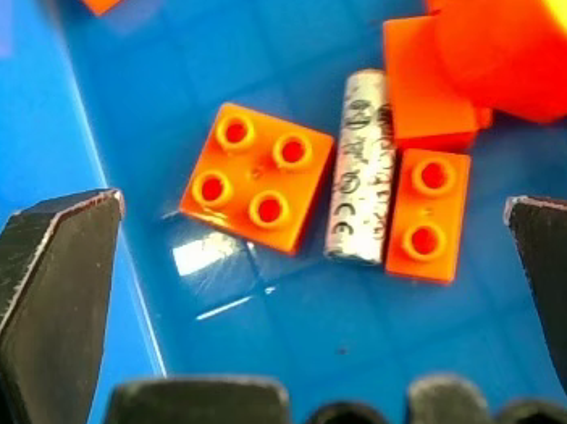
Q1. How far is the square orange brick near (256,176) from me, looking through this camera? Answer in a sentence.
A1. The depth of the square orange brick near (256,176) is 15.6 centimeters.

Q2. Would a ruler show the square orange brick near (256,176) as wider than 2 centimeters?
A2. Yep.

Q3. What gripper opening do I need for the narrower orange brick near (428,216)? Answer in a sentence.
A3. The narrower orange brick near (428,216) is approximately 1.6 centimeters in width.

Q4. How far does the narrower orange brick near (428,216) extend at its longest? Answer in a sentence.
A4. The span of the narrower orange brick near (428,216) along its longest direction is 3.0 centimeters.

